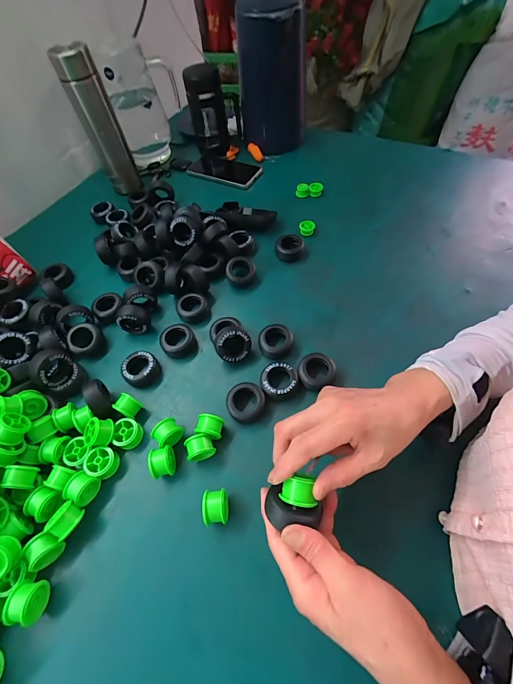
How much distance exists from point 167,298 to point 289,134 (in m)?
0.52

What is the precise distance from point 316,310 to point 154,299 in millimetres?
256

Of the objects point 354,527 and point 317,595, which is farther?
point 354,527

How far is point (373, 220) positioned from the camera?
570mm

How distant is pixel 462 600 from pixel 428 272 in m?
0.42

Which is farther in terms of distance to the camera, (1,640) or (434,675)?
(1,640)

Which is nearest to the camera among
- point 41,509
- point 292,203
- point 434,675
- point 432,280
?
point 434,675

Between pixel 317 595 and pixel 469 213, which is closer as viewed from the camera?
pixel 317 595

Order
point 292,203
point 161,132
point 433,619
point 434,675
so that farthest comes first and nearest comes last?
point 161,132 > point 292,203 > point 433,619 > point 434,675

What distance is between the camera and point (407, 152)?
25.08 inches

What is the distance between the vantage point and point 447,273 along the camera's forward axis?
0.49m

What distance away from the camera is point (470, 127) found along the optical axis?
4.001ft

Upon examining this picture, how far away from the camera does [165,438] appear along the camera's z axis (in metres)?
0.36

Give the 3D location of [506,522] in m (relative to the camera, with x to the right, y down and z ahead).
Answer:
(0.166, 0.120, 0.203)

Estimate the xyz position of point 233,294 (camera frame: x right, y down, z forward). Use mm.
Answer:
(-39, -79, 507)

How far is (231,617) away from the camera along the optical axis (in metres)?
0.30

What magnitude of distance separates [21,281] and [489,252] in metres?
0.79

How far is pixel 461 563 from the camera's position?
281mm

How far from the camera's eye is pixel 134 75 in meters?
0.61

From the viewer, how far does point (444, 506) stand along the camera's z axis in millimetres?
310

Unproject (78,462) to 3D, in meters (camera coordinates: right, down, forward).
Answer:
(-0.211, 0.143, 0.362)

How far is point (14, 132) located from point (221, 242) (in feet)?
1.70

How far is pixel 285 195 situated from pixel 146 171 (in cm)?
33.3
